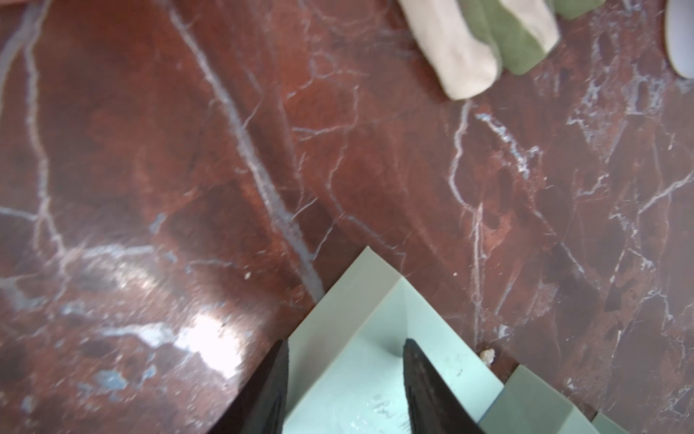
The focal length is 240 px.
<question>the camera and the surface at column 142, row 22 less than 6 cm apart? Yes or no?</question>
<answer>no</answer>
<question>From the camera, how far is the surface at column 542, row 230?</question>
<answer>approx. 16.6 cm</answer>
<question>Straight-line distance, the surface at column 305, row 175 to the surface at column 356, row 46?</question>
<answer>approx. 5.8 cm</answer>
